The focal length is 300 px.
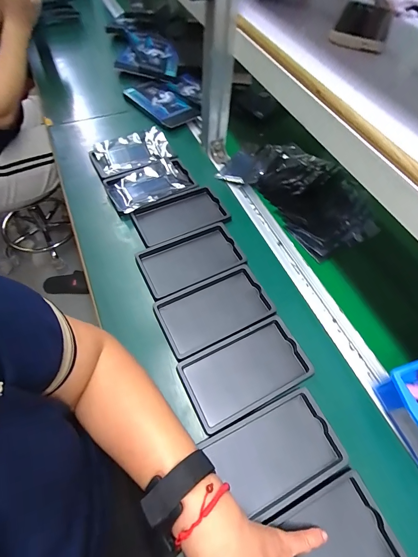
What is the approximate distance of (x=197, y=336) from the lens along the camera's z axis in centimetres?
39.8

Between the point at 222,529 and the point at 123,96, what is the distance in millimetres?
797

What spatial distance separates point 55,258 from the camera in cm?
120.5

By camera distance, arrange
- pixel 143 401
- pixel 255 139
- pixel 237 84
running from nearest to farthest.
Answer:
pixel 143 401, pixel 255 139, pixel 237 84

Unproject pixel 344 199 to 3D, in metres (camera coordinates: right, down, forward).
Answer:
(0.239, -0.140, 0.523)

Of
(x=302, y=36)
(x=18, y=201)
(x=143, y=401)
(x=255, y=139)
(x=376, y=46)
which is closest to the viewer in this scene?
(x=143, y=401)

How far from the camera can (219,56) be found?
479mm

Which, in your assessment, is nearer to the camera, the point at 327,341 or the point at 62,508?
the point at 62,508

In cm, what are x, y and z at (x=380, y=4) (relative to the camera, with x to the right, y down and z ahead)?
(26.8, -43.0, 46.4)

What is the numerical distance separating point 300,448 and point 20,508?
0.959 feet

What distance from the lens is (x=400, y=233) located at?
0.523 metres

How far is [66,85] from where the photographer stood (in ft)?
2.920

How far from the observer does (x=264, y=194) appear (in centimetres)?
56.7

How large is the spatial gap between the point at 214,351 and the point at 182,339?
0.046 meters

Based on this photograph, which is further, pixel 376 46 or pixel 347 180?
pixel 347 180

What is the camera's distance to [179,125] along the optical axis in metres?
0.662

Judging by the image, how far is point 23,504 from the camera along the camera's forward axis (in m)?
0.203

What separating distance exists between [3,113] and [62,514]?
0.843 meters

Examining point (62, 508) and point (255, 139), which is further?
point (255, 139)

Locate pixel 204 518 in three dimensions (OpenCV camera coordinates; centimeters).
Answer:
(-0.3, 19.4, 24.0)

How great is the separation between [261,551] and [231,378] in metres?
0.171

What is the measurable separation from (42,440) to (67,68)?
37.08 inches

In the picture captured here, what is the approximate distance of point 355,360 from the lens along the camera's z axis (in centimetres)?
41.9
